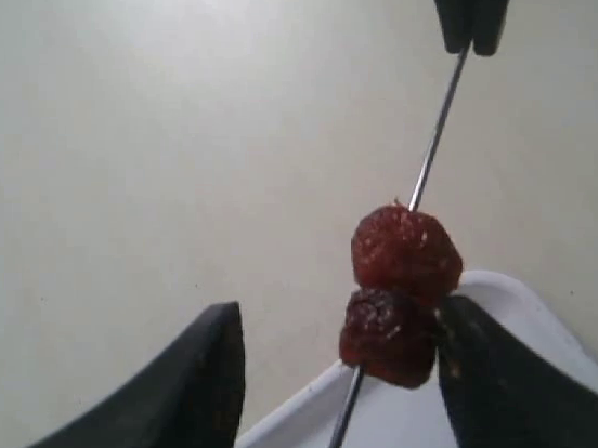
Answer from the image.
Operator: tcp to the white tray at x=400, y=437 along the approach axis, how far
Measure in cm.
Robot: 10.0 centimetres
Operator: To center the gripper on the white tray, go left or right?
Robot: right
